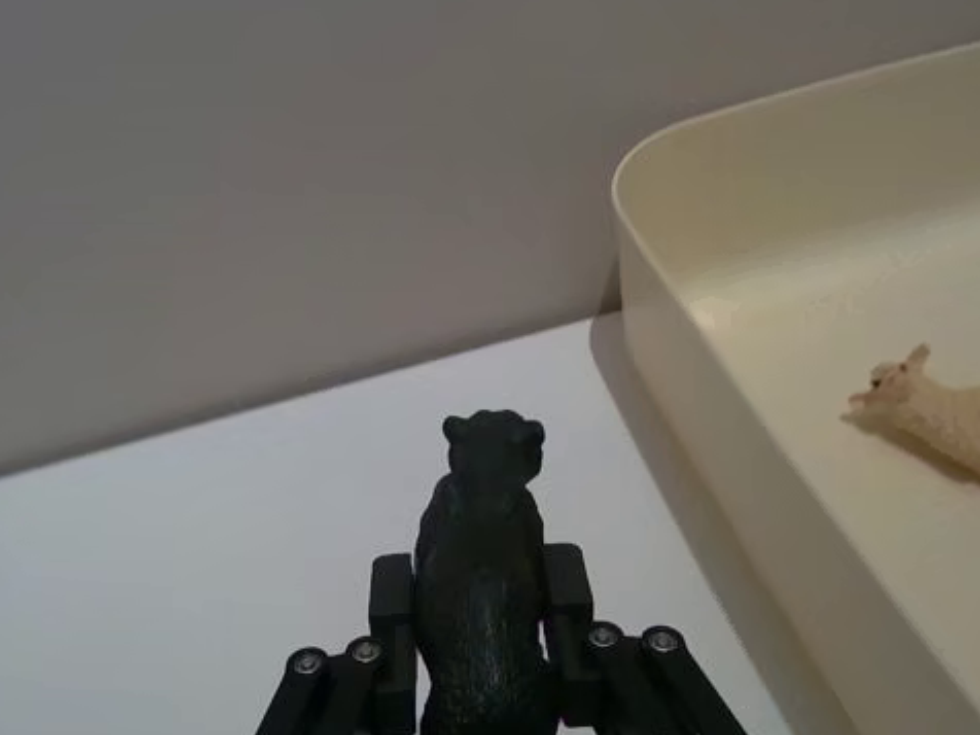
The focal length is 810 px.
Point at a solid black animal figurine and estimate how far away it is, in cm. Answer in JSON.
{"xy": [484, 593], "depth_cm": 15.1}
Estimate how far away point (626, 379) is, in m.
0.333
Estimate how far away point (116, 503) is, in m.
0.301
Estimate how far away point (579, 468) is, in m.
0.306
